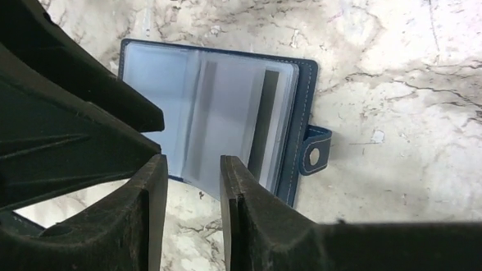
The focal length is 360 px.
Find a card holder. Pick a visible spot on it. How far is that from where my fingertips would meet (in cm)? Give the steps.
Where the fingertips would meet: at (194, 163), depth ~ 14.9 cm
Card holder: at (230, 96), depth ~ 23.8 cm
Forward = object depth - fingertip depth = 23.8 - 14.9 = 8.9 cm
Right of the fingertips ~ 2.0 cm
Down from the fingertips ~ -3.3 cm
Straight-line distance = sqrt(forward**2 + right**2 + down**2) = sqrt(8.9**2 + 2.0**2 + (-3.3)**2) = 9.7 cm
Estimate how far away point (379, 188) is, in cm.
21.3
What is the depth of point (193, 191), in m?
0.274
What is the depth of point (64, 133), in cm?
14.5
